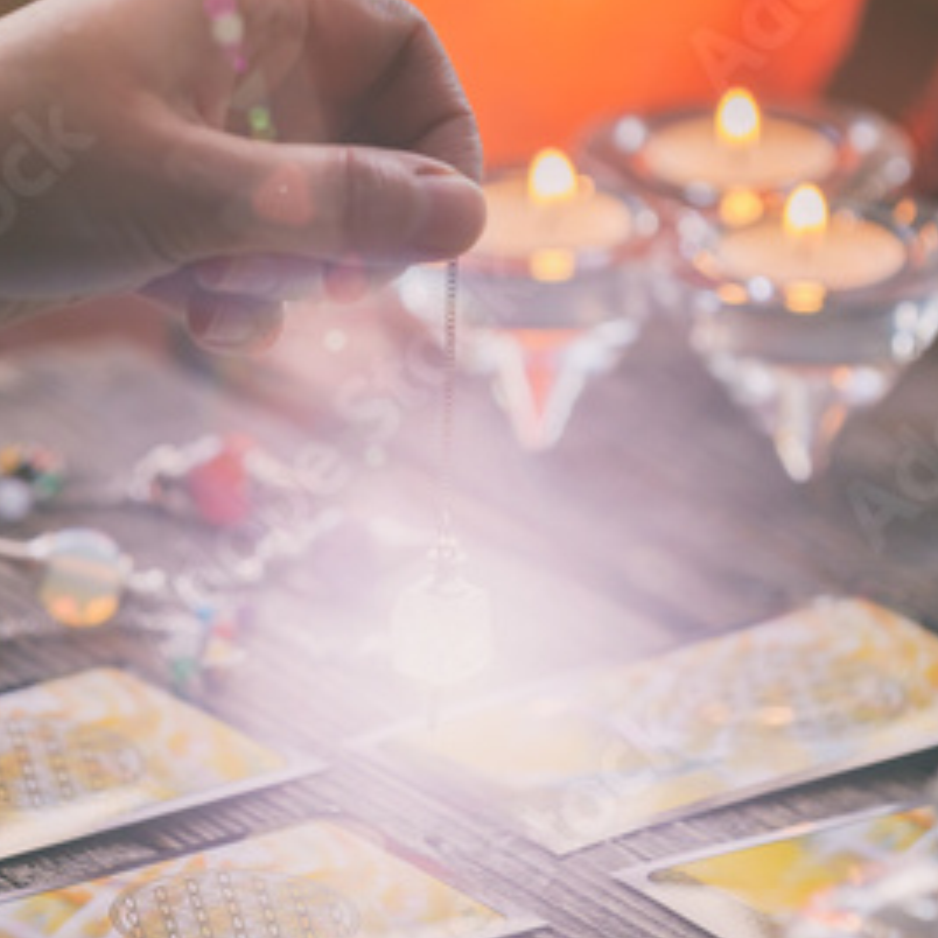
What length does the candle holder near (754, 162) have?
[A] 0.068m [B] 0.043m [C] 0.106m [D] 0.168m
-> A
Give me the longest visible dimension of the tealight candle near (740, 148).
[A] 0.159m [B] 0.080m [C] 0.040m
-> C
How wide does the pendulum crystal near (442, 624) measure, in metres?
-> 0.016m.
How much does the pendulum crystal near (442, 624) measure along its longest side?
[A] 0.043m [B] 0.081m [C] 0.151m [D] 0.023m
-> D
